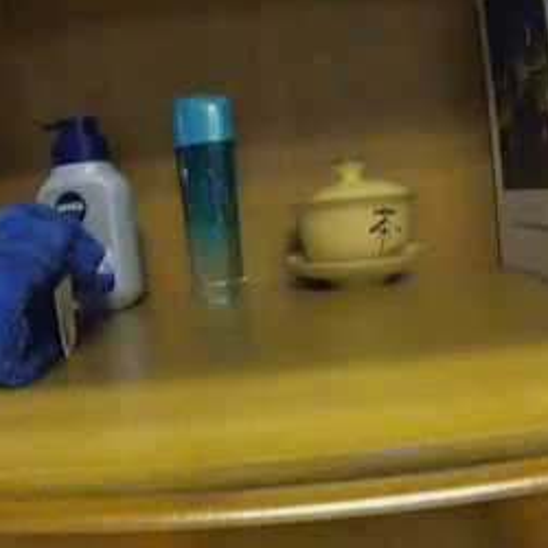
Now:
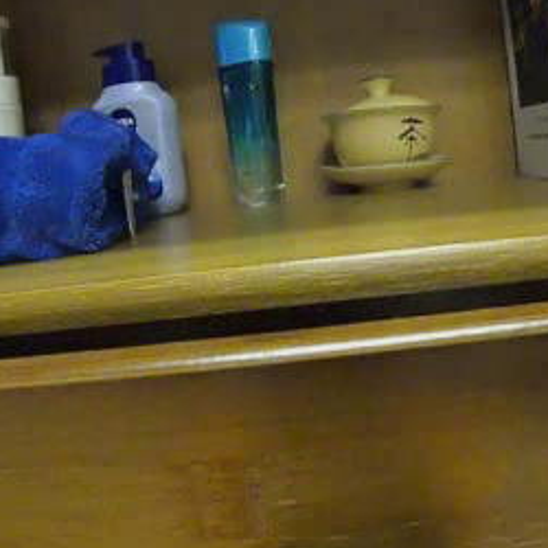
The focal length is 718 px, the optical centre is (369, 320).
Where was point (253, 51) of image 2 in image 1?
[213, 131]
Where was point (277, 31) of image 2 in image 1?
[241, 106]
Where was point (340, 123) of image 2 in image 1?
[308, 213]
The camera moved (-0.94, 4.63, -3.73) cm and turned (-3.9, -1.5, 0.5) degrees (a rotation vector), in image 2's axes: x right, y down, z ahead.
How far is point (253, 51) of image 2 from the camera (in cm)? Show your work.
Same point in image 1: (213, 131)
Lens distortion: too large to triangulate
Depth by eye ~ 45.7 cm
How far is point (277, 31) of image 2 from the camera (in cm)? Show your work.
Same point in image 1: (241, 106)
Lens distortion: too large to triangulate
Depth by eye ~ 53.3 cm
